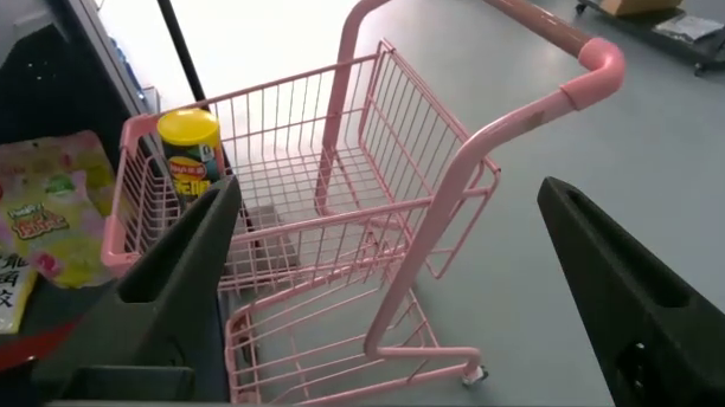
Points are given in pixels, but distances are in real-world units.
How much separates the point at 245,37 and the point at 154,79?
2.392ft

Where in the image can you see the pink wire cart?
(455,168)

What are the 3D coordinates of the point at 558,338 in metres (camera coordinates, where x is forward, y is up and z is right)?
(1.136, -0.394, 0.567)

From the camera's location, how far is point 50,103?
0.63 meters

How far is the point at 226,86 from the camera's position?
2146 mm

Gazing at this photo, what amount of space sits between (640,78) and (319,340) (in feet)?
7.11

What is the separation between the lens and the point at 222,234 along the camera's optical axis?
107 millimetres

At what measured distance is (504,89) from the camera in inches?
83.35

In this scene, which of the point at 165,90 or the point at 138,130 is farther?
the point at 165,90

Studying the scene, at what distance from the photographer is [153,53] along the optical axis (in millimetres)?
2238

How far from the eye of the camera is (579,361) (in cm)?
109.2

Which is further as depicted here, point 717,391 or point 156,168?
point 156,168

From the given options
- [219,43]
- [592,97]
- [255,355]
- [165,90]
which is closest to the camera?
[592,97]

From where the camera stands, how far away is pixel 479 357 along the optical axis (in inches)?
36.18

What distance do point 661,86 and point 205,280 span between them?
2588 millimetres

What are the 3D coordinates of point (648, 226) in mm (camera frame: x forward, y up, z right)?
(1440, -85, 1048)

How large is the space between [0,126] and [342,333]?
857 millimetres

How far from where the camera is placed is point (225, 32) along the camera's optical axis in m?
2.59
